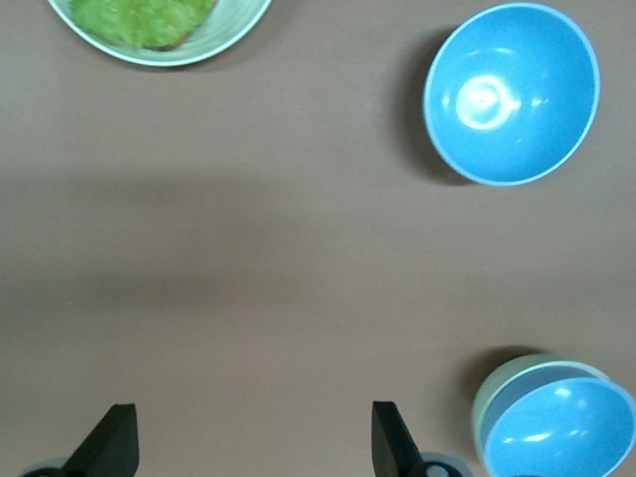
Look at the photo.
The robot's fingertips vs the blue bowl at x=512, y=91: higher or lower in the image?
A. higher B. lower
B
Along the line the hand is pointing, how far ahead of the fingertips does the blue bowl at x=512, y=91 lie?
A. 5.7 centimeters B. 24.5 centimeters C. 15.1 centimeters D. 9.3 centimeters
B
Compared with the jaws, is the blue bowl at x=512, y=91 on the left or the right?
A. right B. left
A
